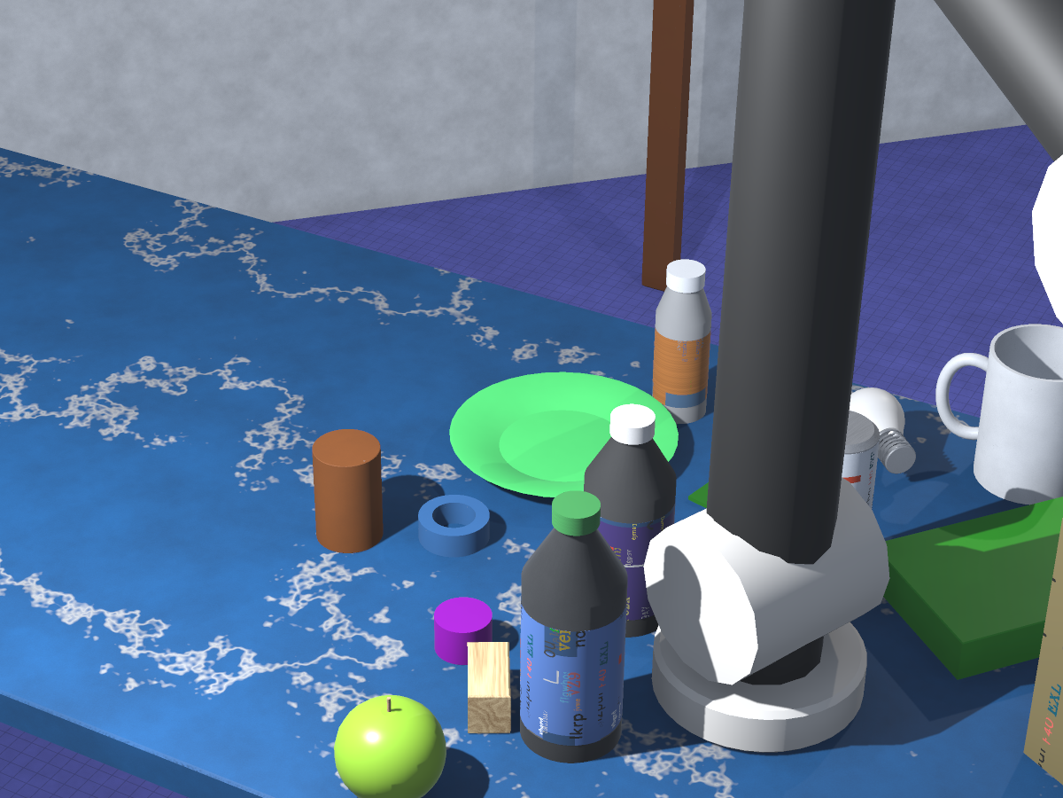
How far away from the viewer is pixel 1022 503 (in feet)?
5.66

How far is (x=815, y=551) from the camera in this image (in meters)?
1.44

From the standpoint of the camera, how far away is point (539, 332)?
1.93 m

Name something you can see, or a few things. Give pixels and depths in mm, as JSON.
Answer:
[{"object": "bulb", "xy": [888, 426], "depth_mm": 1741}]

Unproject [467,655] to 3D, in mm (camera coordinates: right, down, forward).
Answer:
(-44, 174, 1551)

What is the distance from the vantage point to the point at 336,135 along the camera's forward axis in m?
3.93

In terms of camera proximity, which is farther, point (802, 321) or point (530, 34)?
point (530, 34)

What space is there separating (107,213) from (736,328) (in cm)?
91.0

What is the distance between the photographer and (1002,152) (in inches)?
167.05

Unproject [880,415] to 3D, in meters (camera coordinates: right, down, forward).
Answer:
(0.267, 0.013, 1.745)

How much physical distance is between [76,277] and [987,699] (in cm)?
90.2

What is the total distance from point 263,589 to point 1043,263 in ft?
2.58

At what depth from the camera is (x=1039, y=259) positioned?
3.238 feet

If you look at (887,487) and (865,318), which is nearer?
(887,487)

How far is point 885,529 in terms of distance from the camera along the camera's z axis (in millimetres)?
1694

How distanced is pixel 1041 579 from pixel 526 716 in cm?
38.5

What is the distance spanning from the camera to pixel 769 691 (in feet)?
4.86

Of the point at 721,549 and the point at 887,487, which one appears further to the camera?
the point at 887,487
